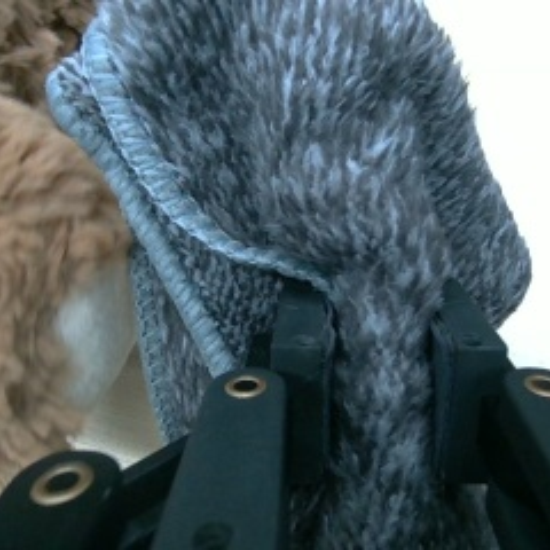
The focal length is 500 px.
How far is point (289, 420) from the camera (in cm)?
7.3
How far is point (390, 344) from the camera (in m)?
0.083
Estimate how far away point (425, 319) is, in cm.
8.6
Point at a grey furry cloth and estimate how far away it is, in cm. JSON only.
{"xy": [269, 120], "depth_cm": 8.4}
